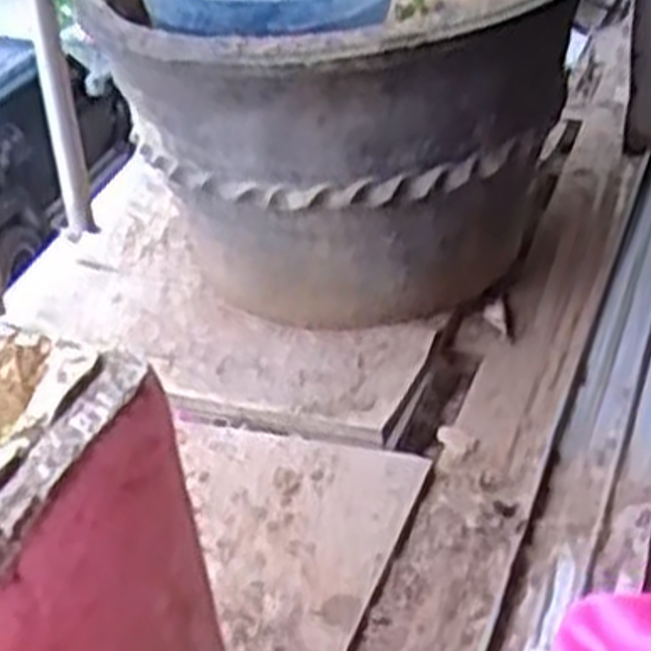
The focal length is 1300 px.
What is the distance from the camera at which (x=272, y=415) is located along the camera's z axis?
71.0 centimetres

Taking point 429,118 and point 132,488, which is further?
point 429,118

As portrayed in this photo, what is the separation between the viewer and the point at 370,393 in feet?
2.349

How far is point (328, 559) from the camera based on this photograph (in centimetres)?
62.6

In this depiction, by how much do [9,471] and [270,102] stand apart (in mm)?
353

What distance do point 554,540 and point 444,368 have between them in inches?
6.48

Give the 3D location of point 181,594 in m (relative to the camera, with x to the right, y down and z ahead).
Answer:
(-0.043, 0.080, 0.391)

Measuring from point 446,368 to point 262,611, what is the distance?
0.732 feet

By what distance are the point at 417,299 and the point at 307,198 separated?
113 mm

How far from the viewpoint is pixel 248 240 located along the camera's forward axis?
0.732m

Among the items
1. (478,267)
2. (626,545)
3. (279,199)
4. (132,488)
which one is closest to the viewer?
(132,488)

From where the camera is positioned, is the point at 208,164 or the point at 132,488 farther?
the point at 208,164

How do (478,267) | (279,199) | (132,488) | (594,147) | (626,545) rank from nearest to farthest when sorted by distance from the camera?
(132,488) < (626,545) < (279,199) < (478,267) < (594,147)

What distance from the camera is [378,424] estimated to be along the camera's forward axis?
695mm

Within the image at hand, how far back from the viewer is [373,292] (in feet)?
2.474

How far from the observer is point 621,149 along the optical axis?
3.005 feet

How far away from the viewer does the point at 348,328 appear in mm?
773

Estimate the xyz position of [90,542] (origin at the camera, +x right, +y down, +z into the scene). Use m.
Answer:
(-0.061, 0.056, 0.341)

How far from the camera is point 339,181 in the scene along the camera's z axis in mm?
681

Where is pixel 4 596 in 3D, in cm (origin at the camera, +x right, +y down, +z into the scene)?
(-7.5, 6.3, 30.8)

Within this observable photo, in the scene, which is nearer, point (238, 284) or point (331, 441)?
point (331, 441)

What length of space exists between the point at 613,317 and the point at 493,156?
154 millimetres

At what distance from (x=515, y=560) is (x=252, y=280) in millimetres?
234
